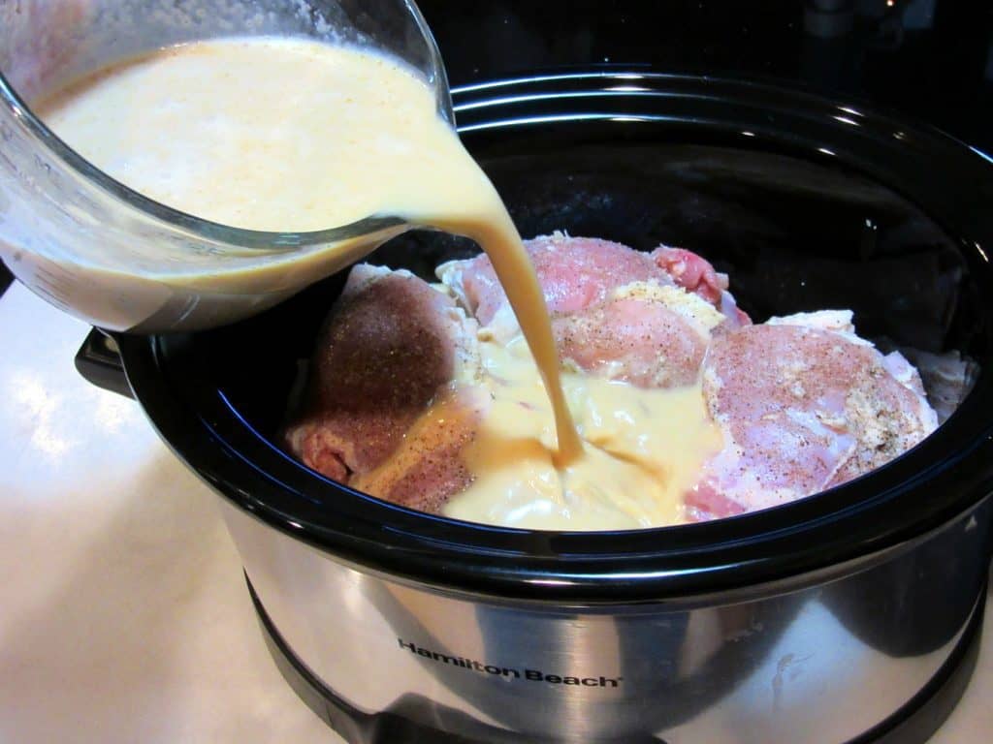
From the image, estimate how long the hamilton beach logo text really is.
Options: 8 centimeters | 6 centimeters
8 centimeters
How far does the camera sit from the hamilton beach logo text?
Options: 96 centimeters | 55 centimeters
55 centimeters
